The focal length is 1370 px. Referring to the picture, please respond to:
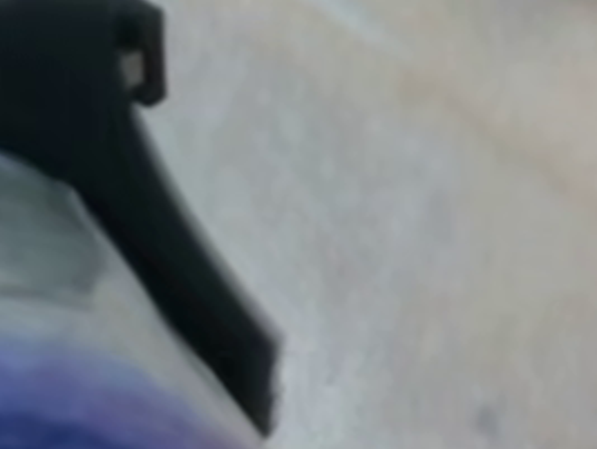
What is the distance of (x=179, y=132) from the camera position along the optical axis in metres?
0.611

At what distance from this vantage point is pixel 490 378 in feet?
1.378

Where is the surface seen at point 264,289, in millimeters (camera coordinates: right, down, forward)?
(-13, 25, 536)

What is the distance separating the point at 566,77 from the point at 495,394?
9.7 centimetres

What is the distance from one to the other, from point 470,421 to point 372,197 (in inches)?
3.66

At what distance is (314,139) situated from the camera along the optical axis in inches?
20.32

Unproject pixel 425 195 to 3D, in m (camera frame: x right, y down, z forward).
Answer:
(0.042, -0.010, 0.455)

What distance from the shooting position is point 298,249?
519 mm

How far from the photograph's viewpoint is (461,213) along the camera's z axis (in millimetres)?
438

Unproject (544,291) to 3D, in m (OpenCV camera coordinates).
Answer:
(0.072, 0.020, 0.403)

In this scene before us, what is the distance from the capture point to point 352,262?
19.23 inches

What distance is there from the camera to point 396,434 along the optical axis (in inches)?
18.03

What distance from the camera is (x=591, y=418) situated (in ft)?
1.258

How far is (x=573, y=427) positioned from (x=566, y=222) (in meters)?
0.058

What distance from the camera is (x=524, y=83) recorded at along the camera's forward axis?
0.418m

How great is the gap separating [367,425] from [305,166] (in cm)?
10.5
